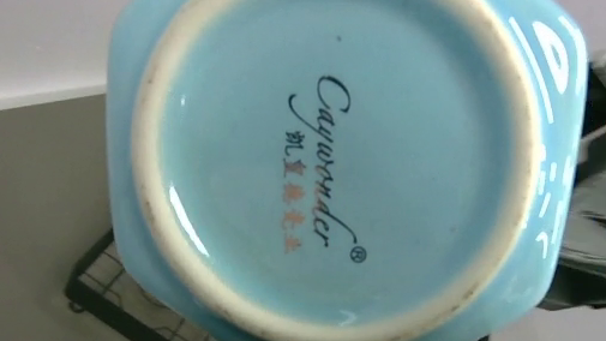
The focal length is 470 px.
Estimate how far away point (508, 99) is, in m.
0.070
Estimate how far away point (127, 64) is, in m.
0.075
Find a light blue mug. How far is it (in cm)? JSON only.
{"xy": [343, 124], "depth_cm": 7.4}
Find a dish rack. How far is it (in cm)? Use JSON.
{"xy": [101, 289], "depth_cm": 53.0}
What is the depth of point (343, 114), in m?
0.074
